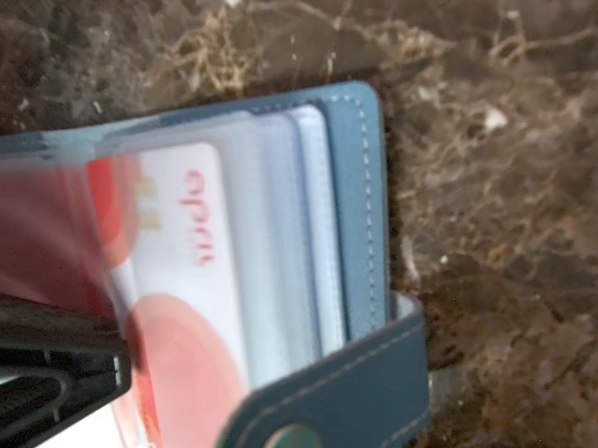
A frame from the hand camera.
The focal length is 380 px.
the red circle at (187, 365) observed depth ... 10.2 centimetres
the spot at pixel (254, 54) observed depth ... 9.8 centimetres
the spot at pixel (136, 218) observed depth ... 10.5 centimetres
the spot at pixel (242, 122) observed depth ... 8.5 centimetres
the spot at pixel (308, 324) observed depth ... 8.2 centimetres
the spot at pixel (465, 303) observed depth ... 7.5 centimetres
